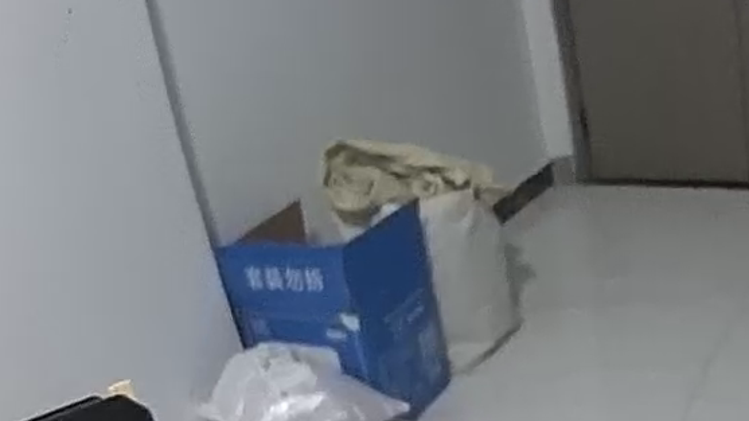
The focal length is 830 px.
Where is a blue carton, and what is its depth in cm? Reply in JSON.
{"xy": [361, 296], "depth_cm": 132.2}
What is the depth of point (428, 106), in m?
1.974
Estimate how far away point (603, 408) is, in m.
1.439
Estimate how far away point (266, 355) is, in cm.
134.8
